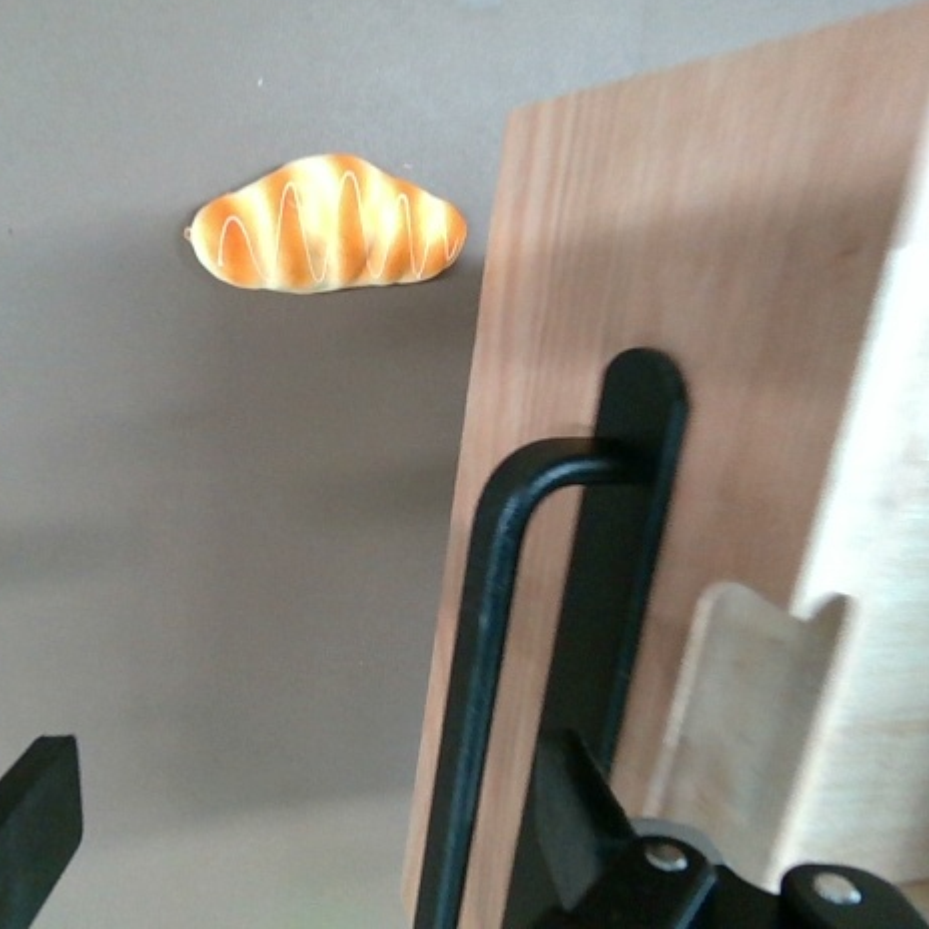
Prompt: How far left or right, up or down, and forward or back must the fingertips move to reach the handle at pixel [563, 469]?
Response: 5 centimetres to the right / 5 centimetres up / 0 centimetres forward

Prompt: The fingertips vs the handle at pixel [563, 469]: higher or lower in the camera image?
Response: lower

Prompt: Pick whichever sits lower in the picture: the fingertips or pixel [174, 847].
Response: pixel [174, 847]

